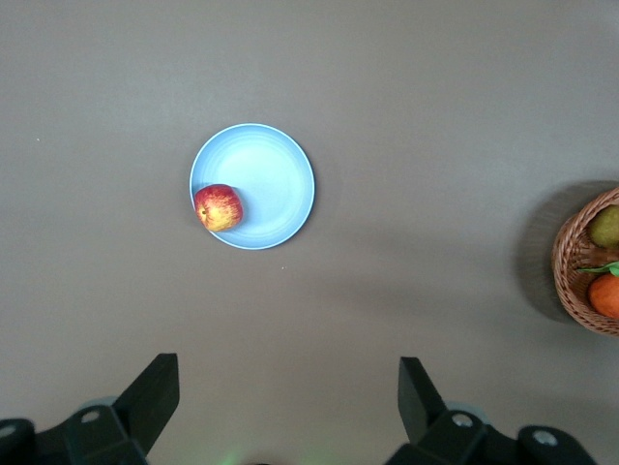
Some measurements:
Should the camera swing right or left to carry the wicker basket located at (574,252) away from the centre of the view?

Left.

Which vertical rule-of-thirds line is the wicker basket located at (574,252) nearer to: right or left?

Right.

